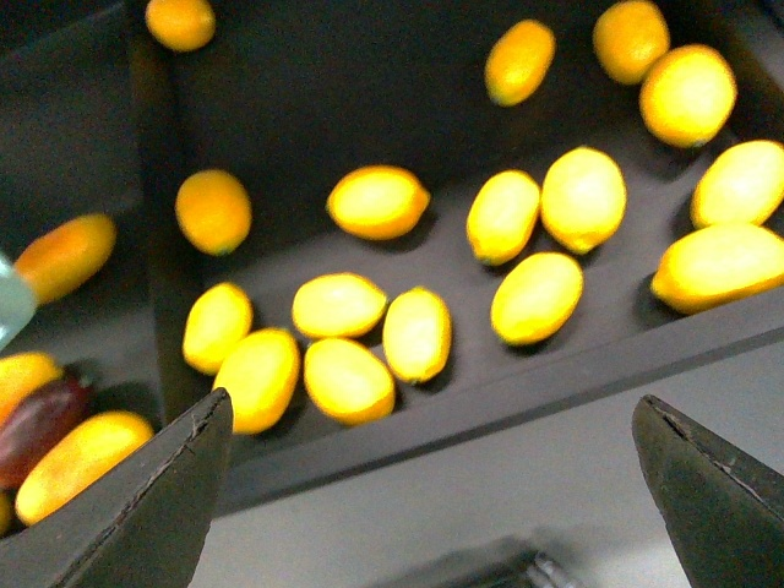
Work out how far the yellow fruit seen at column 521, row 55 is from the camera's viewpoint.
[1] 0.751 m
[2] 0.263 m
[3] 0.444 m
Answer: 3
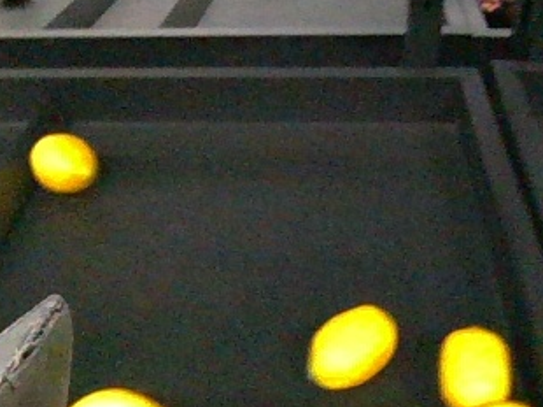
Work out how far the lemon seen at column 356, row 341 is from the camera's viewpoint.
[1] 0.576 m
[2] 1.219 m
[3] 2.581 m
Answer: 1
